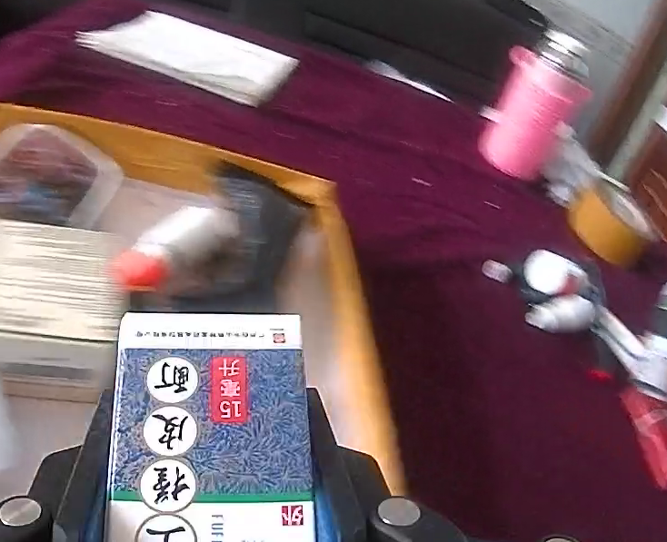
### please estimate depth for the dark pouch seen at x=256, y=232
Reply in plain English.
Close to 302 mm.

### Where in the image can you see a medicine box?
x=215, y=516

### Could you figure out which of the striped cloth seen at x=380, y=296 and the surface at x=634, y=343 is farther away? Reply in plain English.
I can't find the striped cloth in this picture.

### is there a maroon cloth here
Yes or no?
Yes.

